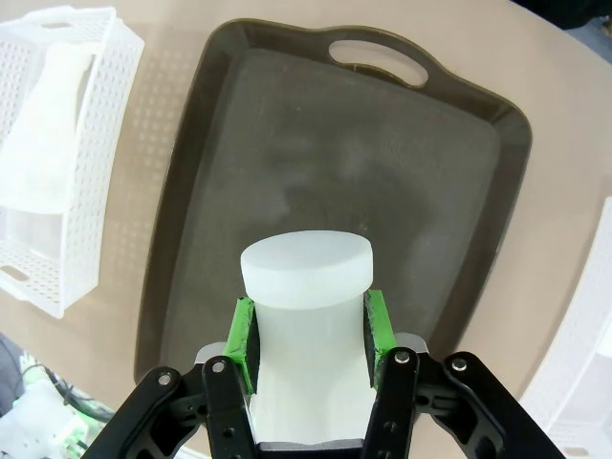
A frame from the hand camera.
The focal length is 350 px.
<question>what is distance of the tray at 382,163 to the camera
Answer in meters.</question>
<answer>0.279 m</answer>
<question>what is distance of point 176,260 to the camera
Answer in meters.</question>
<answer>0.310 m</answer>
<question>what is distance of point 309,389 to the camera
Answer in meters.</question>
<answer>0.134 m</answer>
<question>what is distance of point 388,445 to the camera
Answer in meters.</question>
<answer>0.075 m</answer>
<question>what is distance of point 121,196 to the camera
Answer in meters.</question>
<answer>0.311 m</answer>
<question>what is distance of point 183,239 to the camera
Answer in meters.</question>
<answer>0.307 m</answer>
